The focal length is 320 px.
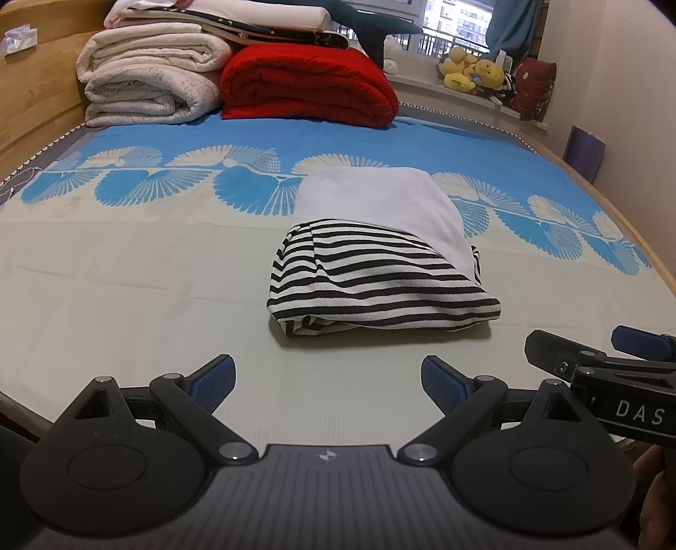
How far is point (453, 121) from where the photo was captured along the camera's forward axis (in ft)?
3.975

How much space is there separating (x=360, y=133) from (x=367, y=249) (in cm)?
66.9

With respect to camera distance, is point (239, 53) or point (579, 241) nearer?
point (579, 241)

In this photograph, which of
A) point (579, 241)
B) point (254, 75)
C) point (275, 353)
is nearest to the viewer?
point (275, 353)

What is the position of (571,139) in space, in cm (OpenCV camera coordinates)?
(118.5, -70.1, 108.7)

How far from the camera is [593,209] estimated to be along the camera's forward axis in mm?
788

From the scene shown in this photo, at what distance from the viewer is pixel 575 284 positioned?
0.469 metres

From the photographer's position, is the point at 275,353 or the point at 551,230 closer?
the point at 275,353

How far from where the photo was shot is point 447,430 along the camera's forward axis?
66 mm

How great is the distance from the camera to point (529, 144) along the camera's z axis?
1.235 meters

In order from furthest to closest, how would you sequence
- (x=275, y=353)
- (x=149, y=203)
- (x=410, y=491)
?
(x=149, y=203), (x=275, y=353), (x=410, y=491)

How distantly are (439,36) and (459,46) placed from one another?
0.515ft

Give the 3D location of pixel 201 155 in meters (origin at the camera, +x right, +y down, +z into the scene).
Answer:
(-0.302, -0.297, 0.652)

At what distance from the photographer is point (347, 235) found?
0.351 metres

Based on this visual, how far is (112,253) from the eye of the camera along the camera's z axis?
38.7 centimetres

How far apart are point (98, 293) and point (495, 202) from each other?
0.794m

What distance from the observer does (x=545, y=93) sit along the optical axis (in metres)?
1.110

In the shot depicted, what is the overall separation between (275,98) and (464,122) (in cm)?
89.4

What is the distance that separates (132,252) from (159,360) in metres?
0.199

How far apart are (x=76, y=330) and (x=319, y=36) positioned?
1019 millimetres

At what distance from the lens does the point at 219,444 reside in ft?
0.197

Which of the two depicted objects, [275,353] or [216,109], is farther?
[216,109]

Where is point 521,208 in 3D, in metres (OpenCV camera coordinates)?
(0.472, -0.182, 0.659)
